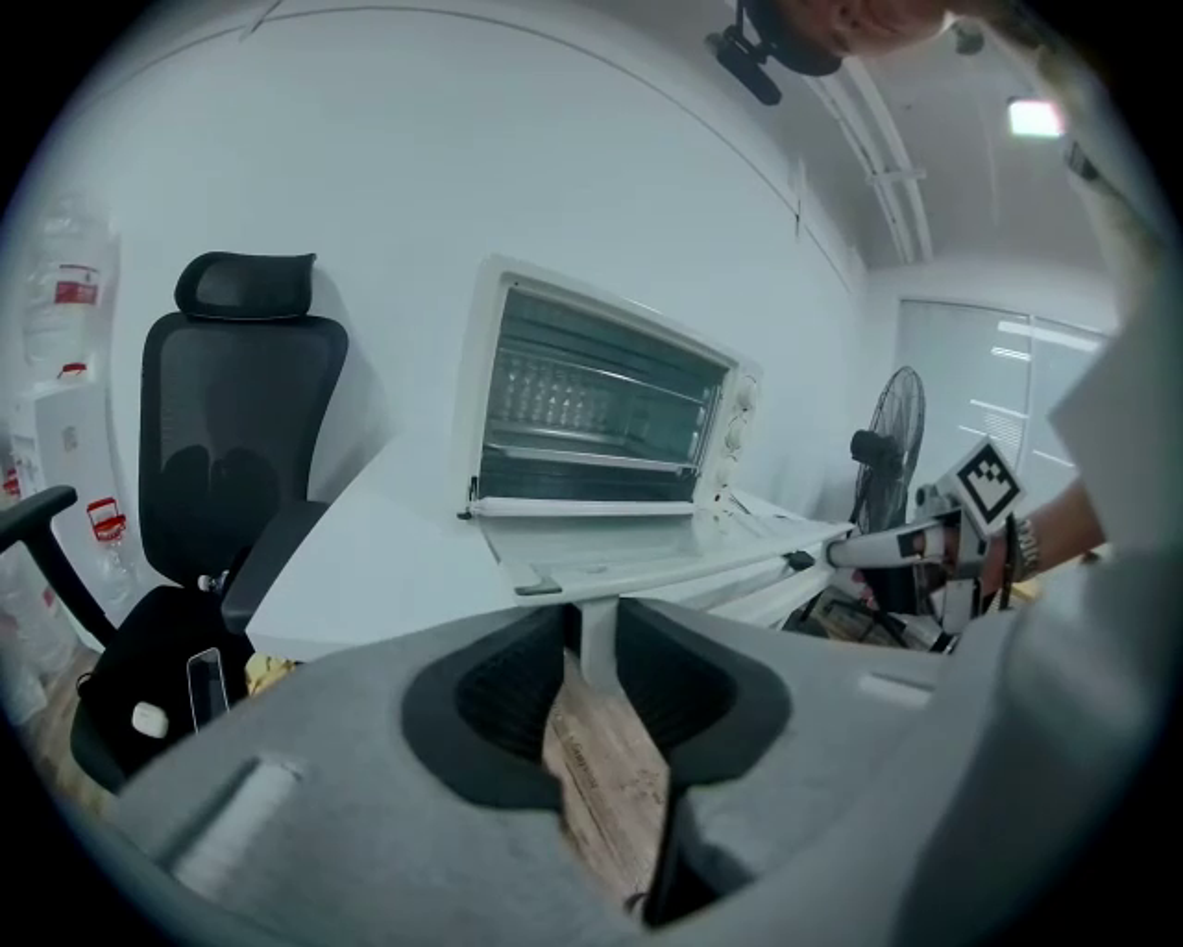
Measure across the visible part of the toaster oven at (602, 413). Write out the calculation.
Real size ≈ 24.9 cm
Opposite edges: (582, 515), (625, 300)
Apparent size = √((625 - 582)² + (515 - 300)²) = 219 px
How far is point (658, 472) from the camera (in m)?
0.395
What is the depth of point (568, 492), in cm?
33.7
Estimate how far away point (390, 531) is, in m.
0.240
